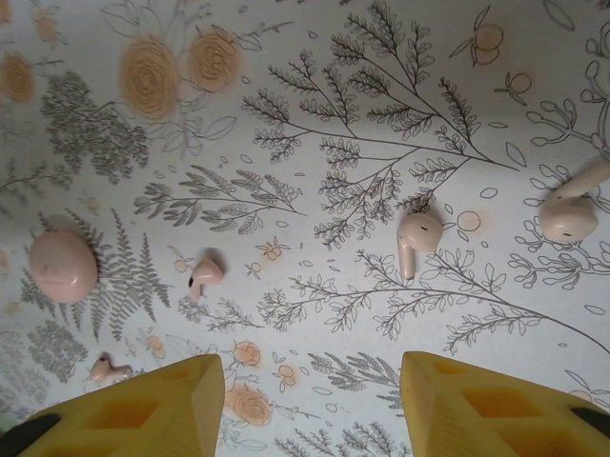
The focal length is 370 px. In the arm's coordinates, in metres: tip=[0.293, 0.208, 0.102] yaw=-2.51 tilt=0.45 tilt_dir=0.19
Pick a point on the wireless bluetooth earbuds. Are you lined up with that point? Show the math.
Wireless bluetooth earbuds: at (416, 240)
Going straight down, the gripper lands at: (385, 260)
Gap right in the image ≈ 0.014 m
Gap up in the image ≈ 0.014 m
Image right, in the arm's axes = (cos(yaw), sin(yaw)) = (cos(-2.51), sin(-2.51)) = (-0.807, -0.590)
Image up, in the arm's axes = (-sin(yaw), cos(yaw)) = (0.590, -0.807)
Move = gap right × image right + gap up × image up = 0.014 × (-0.807, -0.590) + 0.014 × (0.590, -0.807) = (-0.003, -0.020) m
Target = tip + move = (0.293, 0.208) + (-0.003, -0.020) = (0.290, 0.188) m
Length of the move = √((-0.003)² + (-0.020)²) = 0.02022 m
Lined up (within 0.02 m)? 0.02022 ≥ 0.02, so no
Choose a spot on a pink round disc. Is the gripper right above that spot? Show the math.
Pink round disc: at (61, 267)
Going straight down, the gripper lands at: (385, 260)
Gap right in the image ≈ -0.200 m
Gap up in the image ≈ -0.023 m
Image right, in the arm's axes = (cos(yaw), sin(yaw)) = (cos(-2.51), sin(-2.51)) = (-0.807, -0.590)
Image up, in the arm's axes = (-sin(yaw), cos(yaw)) = (0.590, -0.807)
Move = gap right × image right + gap up × image up = -0.200 × (-0.807, -0.590) + (-0.023) × (0.590, -0.807) = (0.148, 0.137) m
Target = tip + move = (0.293, 0.208) + (0.148, 0.137) = (0.441, 0.345) m
Length of the move = √(0.148² + 0.137²) = 0.202 m
Lined up (within 0.02 m)? 0.202 ≥ 0.02, so no
